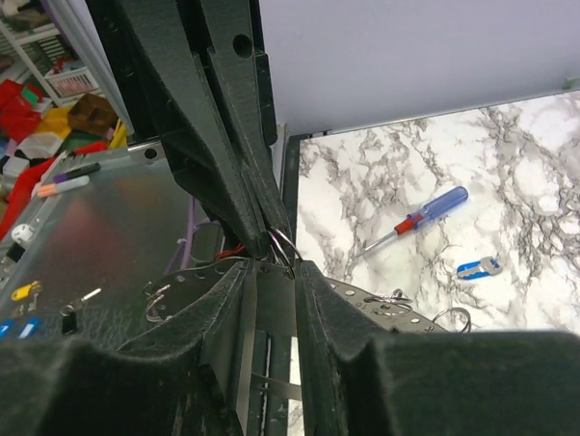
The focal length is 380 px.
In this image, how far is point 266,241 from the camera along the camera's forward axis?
0.143m

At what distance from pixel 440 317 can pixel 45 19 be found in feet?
7.411

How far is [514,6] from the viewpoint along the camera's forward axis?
0.607 m

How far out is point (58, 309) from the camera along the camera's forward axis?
59.9 cm

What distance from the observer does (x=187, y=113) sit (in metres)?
0.142

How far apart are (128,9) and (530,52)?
2.444 feet

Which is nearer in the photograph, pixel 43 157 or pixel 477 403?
pixel 477 403

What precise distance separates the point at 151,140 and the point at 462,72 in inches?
26.48

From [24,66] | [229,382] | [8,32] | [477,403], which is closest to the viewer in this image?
[477,403]

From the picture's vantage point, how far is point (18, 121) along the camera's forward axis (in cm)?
200.4

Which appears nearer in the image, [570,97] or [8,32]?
[570,97]

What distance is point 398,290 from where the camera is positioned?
1.545 feet

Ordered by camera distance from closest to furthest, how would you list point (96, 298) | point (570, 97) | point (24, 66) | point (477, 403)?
point (477, 403) < point (96, 298) < point (570, 97) < point (24, 66)

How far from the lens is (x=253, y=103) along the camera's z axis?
0.487 feet

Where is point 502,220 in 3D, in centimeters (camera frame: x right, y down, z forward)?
(28.5, 0.3, 50.2)

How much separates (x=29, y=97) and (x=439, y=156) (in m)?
2.313

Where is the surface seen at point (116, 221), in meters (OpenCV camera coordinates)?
(-0.331, 0.006, 0.717)

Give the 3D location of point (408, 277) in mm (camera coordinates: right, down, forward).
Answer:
(151, 76, 482)

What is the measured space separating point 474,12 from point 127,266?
71.2 cm

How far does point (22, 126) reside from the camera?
2.027m

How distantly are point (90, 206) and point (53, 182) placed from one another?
0.162 metres

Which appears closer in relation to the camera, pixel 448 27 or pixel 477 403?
pixel 477 403

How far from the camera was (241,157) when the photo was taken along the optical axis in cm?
14.6
